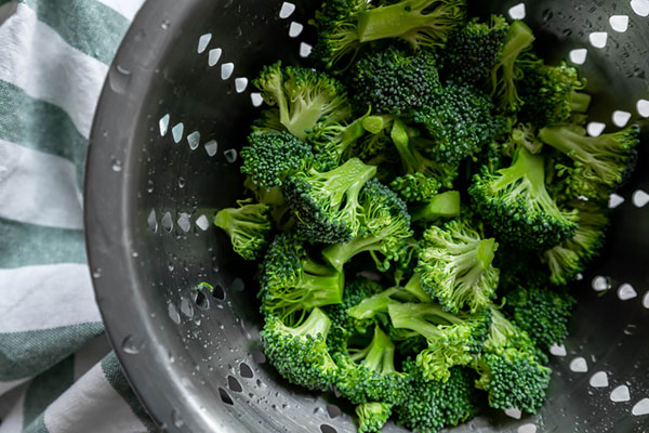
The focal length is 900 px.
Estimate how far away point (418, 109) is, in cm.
40.2
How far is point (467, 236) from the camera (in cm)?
41.3
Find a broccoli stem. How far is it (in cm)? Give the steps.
Position in the image: (438, 207)
Opposite edges: (412, 218), (459, 199)
Apparent size = sqrt((459 - 412)^2 + (218 - 199)^2) = 51 px
True size: about 2.3 cm
Distance = focal length * true size / apparent size = 900 * 2.3 / 51 = 40.6 cm
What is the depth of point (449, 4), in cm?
40.1
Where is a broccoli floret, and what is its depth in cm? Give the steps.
Position in the image: (521, 204)
Opposite edges: (482, 168), (560, 240)
Apparent size = sqrt((560 - 482)^2 + (240 - 168)^2) = 106 px
True size: about 4.8 cm
Distance = focal length * true size / apparent size = 900 * 4.8 / 106 = 40.8 cm
